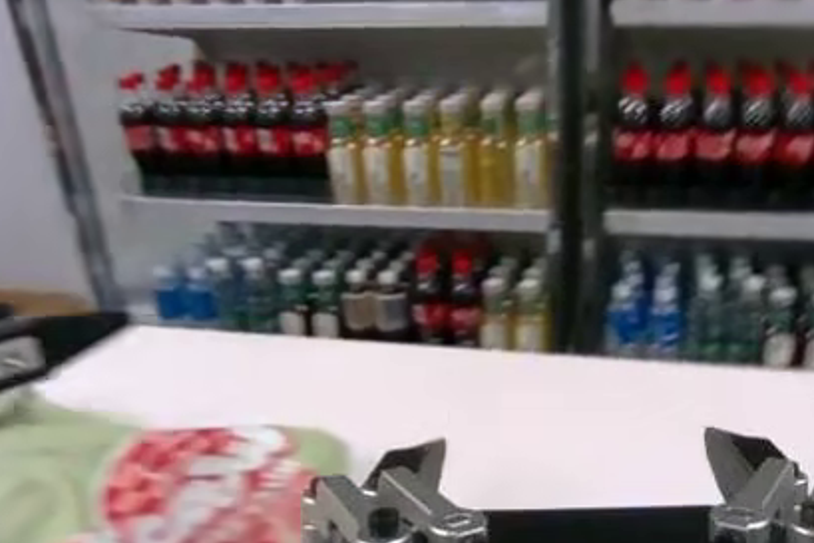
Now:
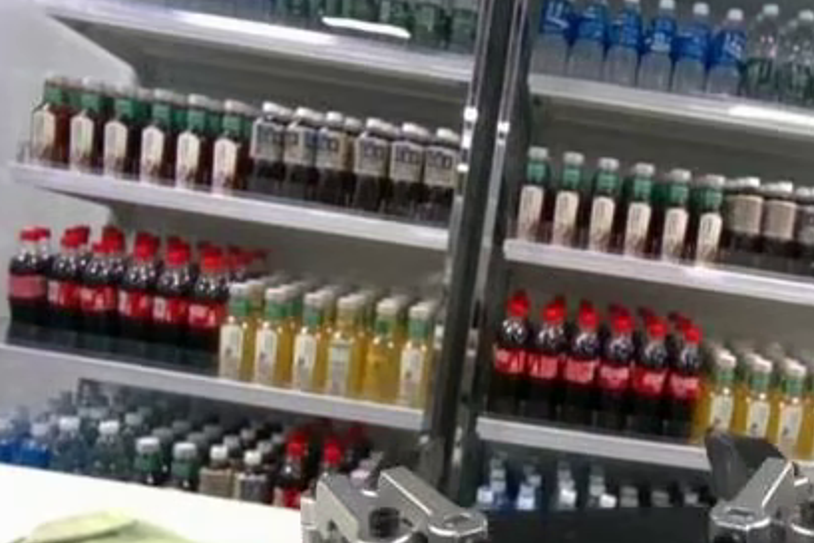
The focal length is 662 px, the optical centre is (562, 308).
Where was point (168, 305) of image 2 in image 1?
[272, 136]
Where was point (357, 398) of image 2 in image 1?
[476, 207]
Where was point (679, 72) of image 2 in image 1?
out of view
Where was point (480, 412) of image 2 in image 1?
[607, 206]
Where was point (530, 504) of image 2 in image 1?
[669, 295]
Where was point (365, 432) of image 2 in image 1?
[491, 240]
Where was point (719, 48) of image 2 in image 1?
out of view
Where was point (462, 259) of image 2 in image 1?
[566, 34]
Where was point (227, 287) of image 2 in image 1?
[324, 107]
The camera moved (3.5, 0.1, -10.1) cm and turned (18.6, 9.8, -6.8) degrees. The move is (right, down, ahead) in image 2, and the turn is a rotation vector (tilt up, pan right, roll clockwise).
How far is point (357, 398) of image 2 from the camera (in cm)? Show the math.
Same point in image 1: (476, 207)
Lens distortion: small
With the camera's turn undone = (476, 207) rotated by (-18.6, -9.8, 6.8) degrees = (356, 407)
Shift in y = 407 - 398 = 9 px, too small to triangulate
Estimated depth ≈ 130.1 cm
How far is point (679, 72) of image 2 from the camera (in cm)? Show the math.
Same point in image 1: out of view, so can't triangulate
Estimated depth ≈ 137.2 cm
